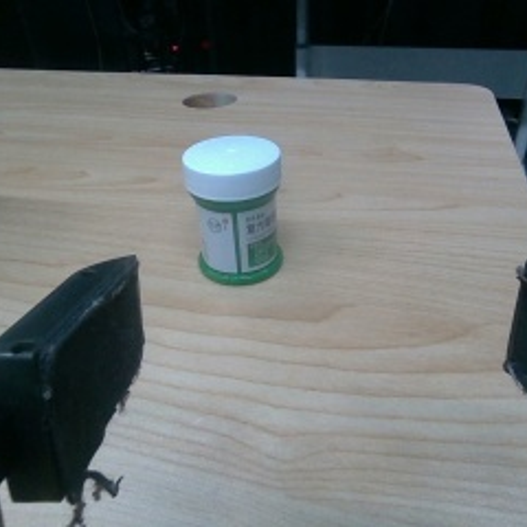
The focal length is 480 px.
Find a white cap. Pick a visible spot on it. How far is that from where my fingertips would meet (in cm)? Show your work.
Where the fingertips would meet: pixel (315, 291), depth ≈ 11.2 cm
White cap: pixel (231, 163), depth ≈ 18.8 cm
Ahead = object depth - fingertip depth = 18.8 - 11.2 = 7.6 cm
Right of the fingertips ≈ -2.7 cm
Down from the fingertips ≈ -4.6 cm
Total distance = sqrt(ahead^2 + right^2 + down^2) = sqrt(7.6^2 + (-2.7)^2 + (-4.6)^2) = 9.3 cm
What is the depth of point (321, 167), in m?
0.309
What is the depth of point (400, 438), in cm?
14.7
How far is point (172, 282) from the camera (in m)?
0.216
